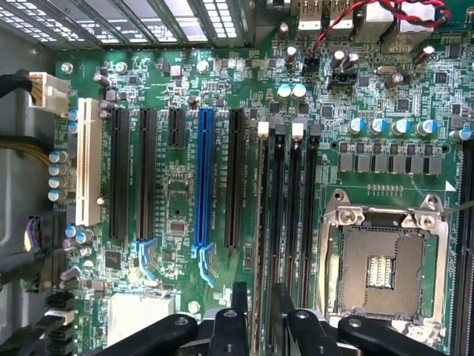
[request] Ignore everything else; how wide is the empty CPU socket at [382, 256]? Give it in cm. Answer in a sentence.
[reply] The real-world width of the empty CPU socket at [382, 256] is close to 5 centimeters.
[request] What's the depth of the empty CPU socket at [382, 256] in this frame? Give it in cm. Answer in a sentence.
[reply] The estimated depth of the empty CPU socket at [382, 256] from the camera is 19 centimeters.
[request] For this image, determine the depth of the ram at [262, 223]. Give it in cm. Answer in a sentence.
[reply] The image puts the ram at [262, 223] at a depth of 19 centimeters.
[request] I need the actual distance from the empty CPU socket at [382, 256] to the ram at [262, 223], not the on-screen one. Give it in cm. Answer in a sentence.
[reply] The Euclidean distance from the empty CPU socket at [382, 256] to the ram at [262, 223] measures 8 centimeters.
